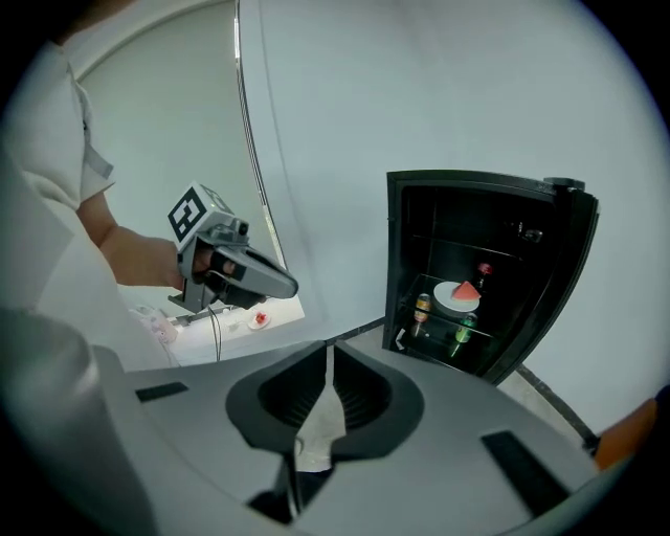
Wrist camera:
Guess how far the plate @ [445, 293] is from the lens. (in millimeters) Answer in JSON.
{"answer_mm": 462}
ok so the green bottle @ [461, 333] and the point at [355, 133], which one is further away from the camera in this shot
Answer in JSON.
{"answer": "point at [355, 133]"}
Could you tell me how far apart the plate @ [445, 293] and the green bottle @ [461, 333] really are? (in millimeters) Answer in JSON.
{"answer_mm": 206}
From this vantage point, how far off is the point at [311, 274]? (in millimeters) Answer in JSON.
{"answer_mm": 789}
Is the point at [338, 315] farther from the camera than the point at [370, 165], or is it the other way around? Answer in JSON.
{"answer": "point at [338, 315]"}
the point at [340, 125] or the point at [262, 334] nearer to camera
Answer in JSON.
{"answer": "point at [340, 125]"}
